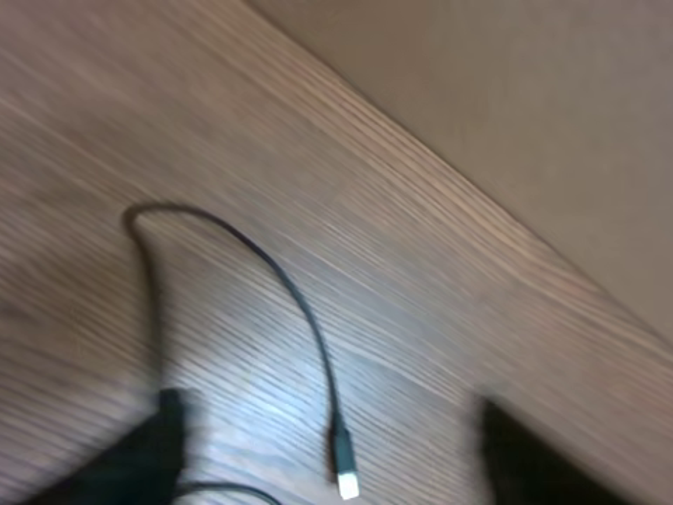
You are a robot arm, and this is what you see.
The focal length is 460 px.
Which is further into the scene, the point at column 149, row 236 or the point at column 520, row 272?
the point at column 520, row 272
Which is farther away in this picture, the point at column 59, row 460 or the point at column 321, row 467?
the point at column 321, row 467
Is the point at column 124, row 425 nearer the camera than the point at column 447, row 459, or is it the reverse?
the point at column 124, row 425
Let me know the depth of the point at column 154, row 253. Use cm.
28.8 centimeters
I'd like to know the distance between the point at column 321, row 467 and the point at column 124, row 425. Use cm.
12.8 centimeters
